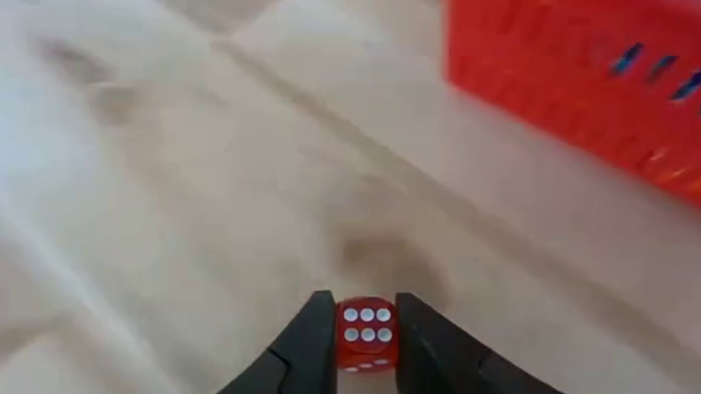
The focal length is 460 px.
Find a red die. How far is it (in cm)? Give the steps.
Position in the image: (367, 315)
Endpoints: (365, 298), (369, 371)
Size in pixels = √((369 - 365)² + (371 - 298)²) = 73 px
Real size ≈ 1.7 cm
Distance from the camera = focal length × real size / size in pixels = 460 × 1.7 / 73 = 10.7 cm
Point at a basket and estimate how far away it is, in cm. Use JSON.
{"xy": [627, 67], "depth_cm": 10.3}
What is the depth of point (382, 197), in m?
0.134
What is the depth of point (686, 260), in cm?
12.5
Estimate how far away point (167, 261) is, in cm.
12.5
